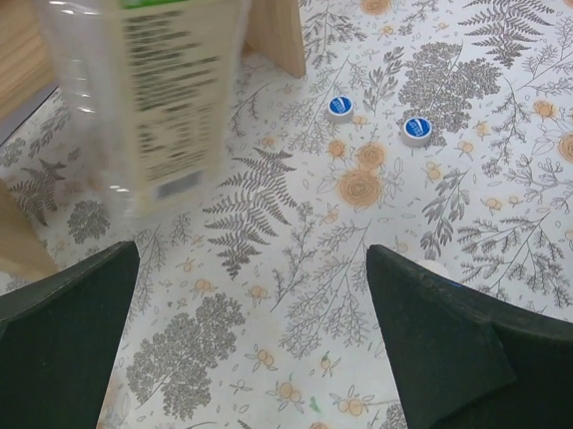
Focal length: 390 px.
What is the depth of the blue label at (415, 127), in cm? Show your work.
Actual span: about 2.6 cm
Edges: (405, 127), (430, 127)
Span in pixels = 430 - 405 = 25 px
Distance from the camera = focal length * actual span / span in pixels = 390 * 2.6 / 25 = 40.6 cm
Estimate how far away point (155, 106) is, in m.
0.167
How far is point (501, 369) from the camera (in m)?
0.069
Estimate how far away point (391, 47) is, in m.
0.488
